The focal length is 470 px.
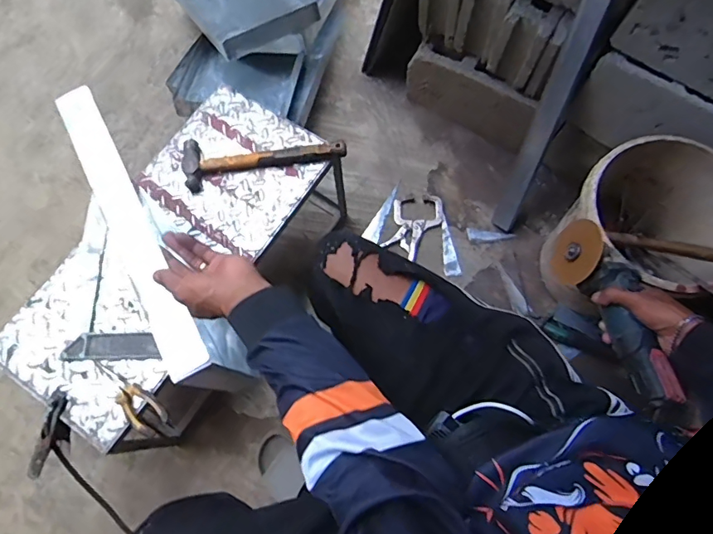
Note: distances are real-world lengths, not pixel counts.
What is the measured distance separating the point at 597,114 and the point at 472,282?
455 mm

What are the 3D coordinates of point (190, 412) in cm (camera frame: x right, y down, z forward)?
(-37.5, 32.8, 106.5)

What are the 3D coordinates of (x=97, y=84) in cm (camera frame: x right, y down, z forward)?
(-73.5, -51.9, 133.8)

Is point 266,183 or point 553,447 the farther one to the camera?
point 266,183

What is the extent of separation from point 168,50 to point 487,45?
36.07 inches

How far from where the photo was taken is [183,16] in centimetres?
140.3

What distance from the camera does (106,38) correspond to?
139.0cm

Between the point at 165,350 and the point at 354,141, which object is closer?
the point at 165,350

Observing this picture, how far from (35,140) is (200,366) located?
3.697 ft

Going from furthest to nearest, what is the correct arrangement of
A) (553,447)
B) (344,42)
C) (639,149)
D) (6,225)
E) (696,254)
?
1. (344,42)
2. (6,225)
3. (639,149)
4. (696,254)
5. (553,447)

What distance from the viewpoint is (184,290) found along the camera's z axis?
1.704 ft

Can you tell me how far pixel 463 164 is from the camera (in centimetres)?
126.5

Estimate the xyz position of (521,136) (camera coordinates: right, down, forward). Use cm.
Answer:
(41.3, -32.6, 117.8)

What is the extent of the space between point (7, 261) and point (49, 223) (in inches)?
5.44

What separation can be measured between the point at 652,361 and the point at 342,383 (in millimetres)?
424

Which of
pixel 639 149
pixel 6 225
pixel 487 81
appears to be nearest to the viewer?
pixel 639 149

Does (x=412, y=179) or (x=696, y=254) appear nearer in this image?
(x=696, y=254)

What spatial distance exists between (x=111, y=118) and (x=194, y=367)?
1.050 meters

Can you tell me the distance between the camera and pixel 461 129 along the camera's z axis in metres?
1.279

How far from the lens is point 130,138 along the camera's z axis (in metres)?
1.298

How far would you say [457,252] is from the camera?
3.880ft

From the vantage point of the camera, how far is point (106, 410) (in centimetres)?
78.4

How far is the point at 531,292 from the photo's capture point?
3.725 ft
